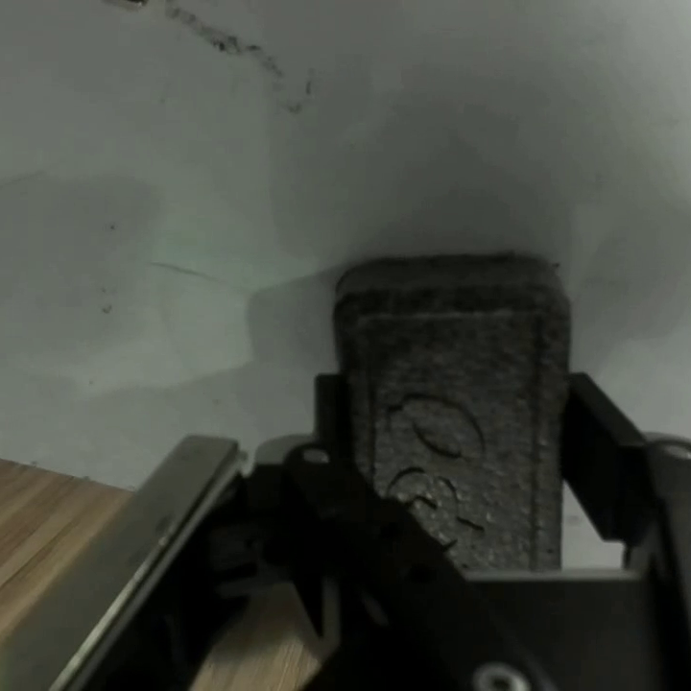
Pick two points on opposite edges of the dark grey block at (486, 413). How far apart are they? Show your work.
True size ≈ 4.3 cm
Opposite edges: (351, 413), (560, 413)
Size in pixels = 560 - 351 = 209 px
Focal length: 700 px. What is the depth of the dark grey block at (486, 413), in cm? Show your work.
Distance from the camera = focal length * true size / size in pixels = 700 * 4.3 / 209 = 14.4 cm
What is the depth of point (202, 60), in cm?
16.5
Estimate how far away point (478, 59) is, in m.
0.154
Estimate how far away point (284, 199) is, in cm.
17.1
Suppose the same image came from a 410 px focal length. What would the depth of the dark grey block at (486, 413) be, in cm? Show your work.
Distance from the camera = focal length * true size / size in pixels = 410 * 4.3 / 209 = 8.4 cm
